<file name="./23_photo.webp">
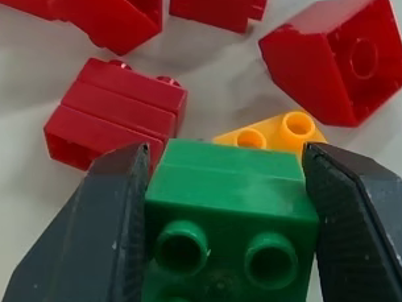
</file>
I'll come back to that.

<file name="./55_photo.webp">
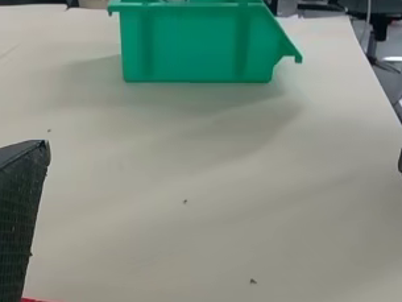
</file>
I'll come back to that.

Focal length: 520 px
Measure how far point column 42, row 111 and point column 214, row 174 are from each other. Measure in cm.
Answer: 17.6 centimeters
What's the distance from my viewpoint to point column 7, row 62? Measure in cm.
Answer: 55.3 centimeters
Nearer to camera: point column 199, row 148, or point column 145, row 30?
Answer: point column 199, row 148
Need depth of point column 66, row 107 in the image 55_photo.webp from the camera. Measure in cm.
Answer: 45.1 centimeters
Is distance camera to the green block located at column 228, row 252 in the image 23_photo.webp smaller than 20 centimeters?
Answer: yes
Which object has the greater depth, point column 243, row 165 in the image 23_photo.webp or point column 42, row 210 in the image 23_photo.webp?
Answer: point column 42, row 210 in the image 23_photo.webp
